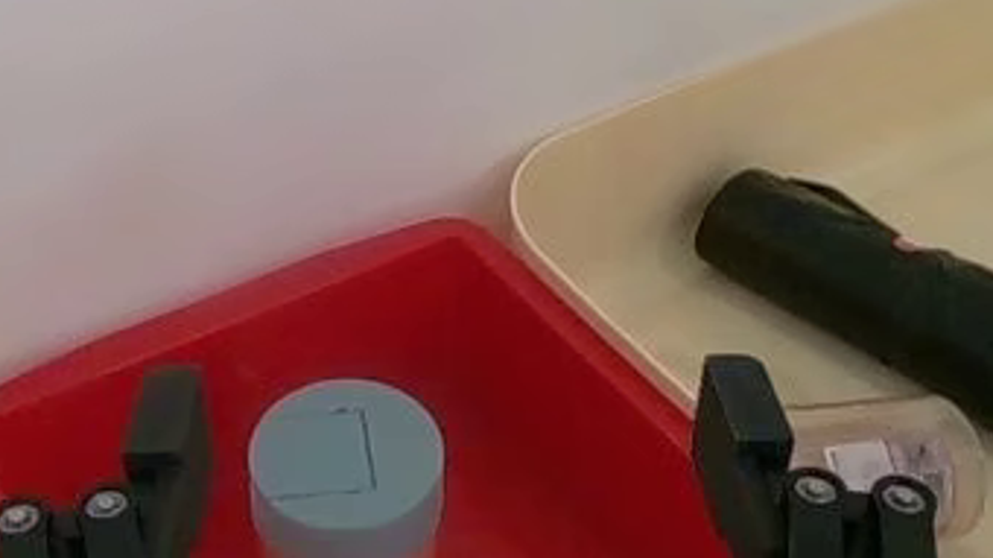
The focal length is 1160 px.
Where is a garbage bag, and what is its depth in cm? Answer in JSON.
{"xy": [927, 316], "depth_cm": 41.4}
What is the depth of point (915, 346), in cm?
41.8
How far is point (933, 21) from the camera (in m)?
0.51
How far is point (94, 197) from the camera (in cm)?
32.6
